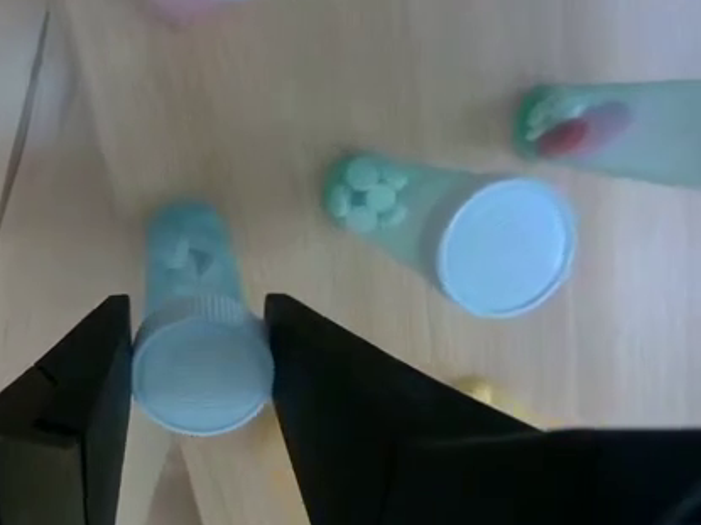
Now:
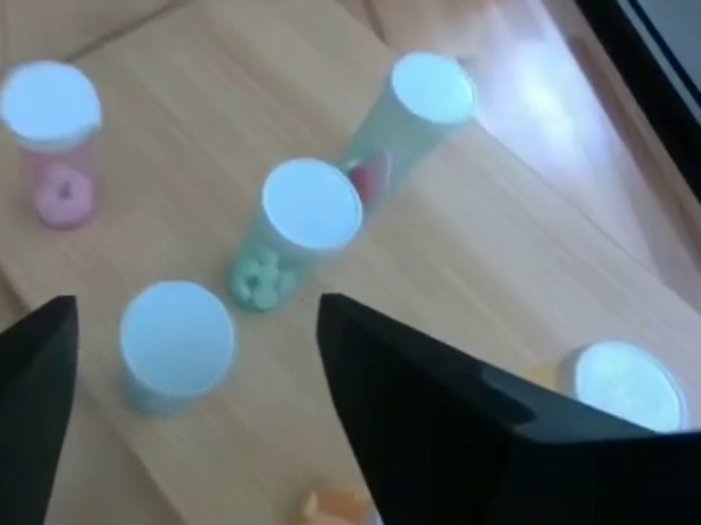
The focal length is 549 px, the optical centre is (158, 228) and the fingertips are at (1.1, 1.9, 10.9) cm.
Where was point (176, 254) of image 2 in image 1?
[291, 110]
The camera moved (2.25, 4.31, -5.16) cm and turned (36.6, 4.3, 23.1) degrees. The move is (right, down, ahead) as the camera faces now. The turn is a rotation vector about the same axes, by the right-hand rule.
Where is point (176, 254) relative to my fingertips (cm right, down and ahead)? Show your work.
Same point in image 1: (291, 110)
Lens distortion: small
Corrected for the turn = (291, 110) rotated by (-36.6, -4.3, -23.1) degrees = (268, 428)
Parallax in y = 428 − 254 = 174 px
Pixels from centre = 428 − 228 = 200 px
Depth = (focal length × move down − pixels from centre × move ahead) / parallax = (549 × 4.31 − 200 × (-5.16)) / 174 = (2366.19 − (-1032)) / 174 = 3398.19 / 174 = 19.5 cm
Right of the camera = (x − centre x) × depth / focal length = (176 − 158) × 19.5 / 549 = 0.6 cm
Down from the camera = (y − centre y) × depth / focal length = (254 − 228) × 19.5 / 549 = 0.9 cm
From the fingertips = (right, down, depth) − fingertips = (0.6, 0.9, 19.5) − (1.1, 1.9, 10.9) = (-0.5, -1.0, 8.6) cm
Between the fingers? no
